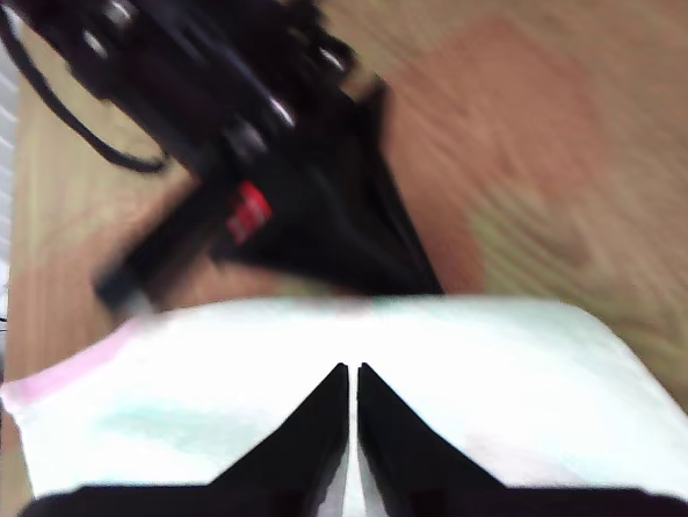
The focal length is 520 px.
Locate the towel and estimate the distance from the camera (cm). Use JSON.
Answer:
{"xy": [476, 382], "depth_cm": 18.3}

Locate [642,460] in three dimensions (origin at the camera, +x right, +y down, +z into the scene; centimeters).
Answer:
(8.9, 6.0, 15.6)

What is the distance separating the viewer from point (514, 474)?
0.167 metres

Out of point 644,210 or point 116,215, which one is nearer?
point 644,210

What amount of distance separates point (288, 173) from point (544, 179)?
0.123 metres

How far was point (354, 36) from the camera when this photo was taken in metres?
0.309

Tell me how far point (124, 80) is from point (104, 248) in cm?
17.3

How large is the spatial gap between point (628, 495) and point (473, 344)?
134 mm

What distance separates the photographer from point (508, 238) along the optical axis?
0.210 metres

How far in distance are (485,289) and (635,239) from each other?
0.055 m

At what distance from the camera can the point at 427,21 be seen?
11.48 inches

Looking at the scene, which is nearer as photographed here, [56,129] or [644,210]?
[644,210]

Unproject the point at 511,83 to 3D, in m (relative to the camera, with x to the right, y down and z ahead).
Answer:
(0.078, -0.082, 0.248)

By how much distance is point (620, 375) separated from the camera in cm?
16.8

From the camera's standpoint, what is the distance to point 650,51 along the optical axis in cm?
22.8

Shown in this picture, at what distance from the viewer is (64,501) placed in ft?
0.179

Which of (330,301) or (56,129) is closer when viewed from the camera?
(330,301)

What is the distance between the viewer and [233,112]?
148 millimetres
